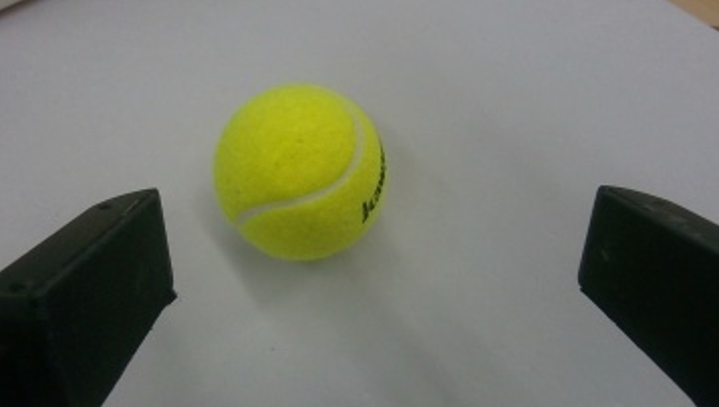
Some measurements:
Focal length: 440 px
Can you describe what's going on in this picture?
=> A bright yellow-green tennis ball with a white seam and some dark lettering sits on a plain pale surface. Two dark gripper fingers reach in from the left and right edges, with the ball lying beyond them.
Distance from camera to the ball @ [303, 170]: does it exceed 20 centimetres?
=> no
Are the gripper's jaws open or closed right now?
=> Open
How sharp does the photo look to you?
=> It looks a little soft and grainy, though the main shapes are still clear.
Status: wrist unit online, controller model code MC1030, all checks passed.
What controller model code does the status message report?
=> MC1030
